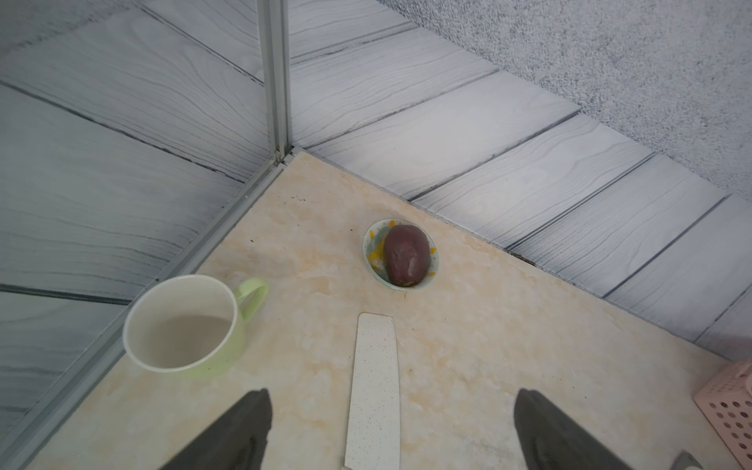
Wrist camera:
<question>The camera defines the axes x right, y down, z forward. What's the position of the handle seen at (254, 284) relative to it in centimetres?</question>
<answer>[-13.0, 4.0, 26.8]</answer>
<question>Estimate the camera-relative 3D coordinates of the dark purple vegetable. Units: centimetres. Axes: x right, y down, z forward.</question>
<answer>[3.4, 0.1, 37.0]</answer>
